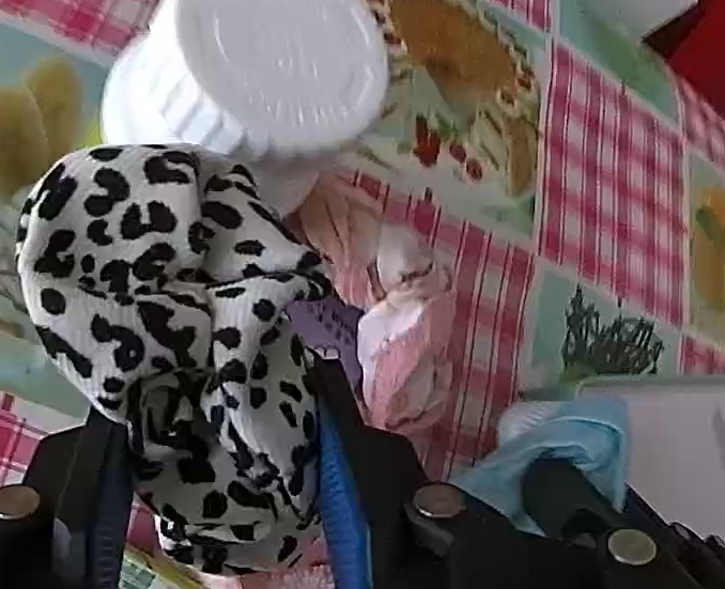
### Which of the point at 51,246 and the point at 277,197 is the camera farther from? Answer in JSON.
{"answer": "point at 277,197"}

### Estimate, in the real 3D scene, the distance from the point at 277,197 to the point at 51,246. (Unit: cm) No need to be exact. Answer in JSON.
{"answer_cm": 6}

### Is the point at 623,278 or the point at 33,409 the nearer one? Answer in JSON.
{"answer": "point at 33,409"}

### Let me know the depth of the point at 165,374. (Unit: cm) No need to be exact. Answer in JSON.
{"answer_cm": 10}

